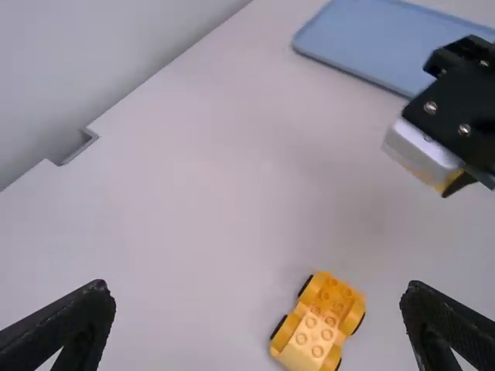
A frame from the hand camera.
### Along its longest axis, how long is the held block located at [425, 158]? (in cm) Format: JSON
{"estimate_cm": 4.1}

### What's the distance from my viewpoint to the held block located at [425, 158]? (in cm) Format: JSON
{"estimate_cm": 15.8}

